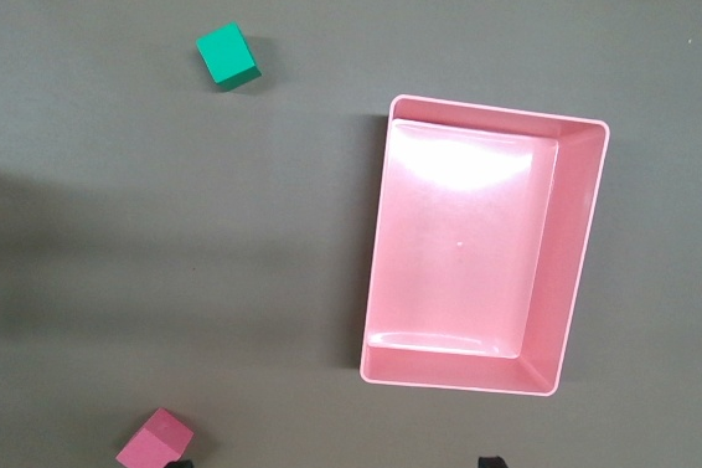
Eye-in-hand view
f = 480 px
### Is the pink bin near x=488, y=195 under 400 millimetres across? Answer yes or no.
yes

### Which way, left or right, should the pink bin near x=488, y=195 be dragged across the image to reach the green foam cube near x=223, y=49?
left

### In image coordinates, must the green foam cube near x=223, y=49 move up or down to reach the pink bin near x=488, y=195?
down

